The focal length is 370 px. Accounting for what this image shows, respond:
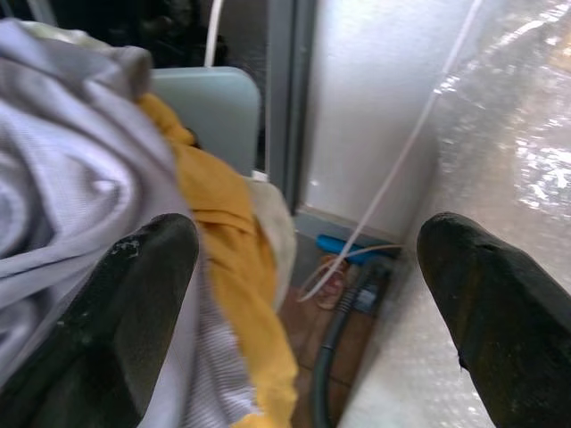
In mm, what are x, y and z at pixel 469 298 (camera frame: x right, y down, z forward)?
(39, 18, 79)

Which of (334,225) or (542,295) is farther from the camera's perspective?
(334,225)

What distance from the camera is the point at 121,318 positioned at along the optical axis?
61 mm

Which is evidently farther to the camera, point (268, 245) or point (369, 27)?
point (369, 27)

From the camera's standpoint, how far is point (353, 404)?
473 millimetres

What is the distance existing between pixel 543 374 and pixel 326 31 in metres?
0.770

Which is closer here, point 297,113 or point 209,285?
point 209,285

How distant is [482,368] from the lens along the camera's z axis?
0.075 m

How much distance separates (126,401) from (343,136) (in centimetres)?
82.8

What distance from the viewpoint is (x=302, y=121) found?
0.864 metres

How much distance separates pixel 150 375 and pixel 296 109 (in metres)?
0.818

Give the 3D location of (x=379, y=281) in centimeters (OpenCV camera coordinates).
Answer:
(21.9, 16.4, 88.4)

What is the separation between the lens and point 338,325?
2.784ft

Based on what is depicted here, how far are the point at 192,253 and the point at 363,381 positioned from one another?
1.222 ft

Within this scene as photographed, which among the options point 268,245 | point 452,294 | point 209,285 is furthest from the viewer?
point 268,245

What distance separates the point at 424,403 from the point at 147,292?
12.67 inches

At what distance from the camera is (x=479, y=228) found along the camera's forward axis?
86mm

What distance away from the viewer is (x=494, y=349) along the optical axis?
7.1 centimetres

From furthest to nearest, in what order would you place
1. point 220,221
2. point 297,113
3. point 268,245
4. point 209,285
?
point 297,113 > point 268,245 > point 220,221 > point 209,285

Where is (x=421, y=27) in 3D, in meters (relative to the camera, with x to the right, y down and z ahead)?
(0.239, -0.341, 0.653)

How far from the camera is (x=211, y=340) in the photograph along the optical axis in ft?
0.559

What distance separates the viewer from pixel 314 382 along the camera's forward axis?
0.786m

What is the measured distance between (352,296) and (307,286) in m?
0.121
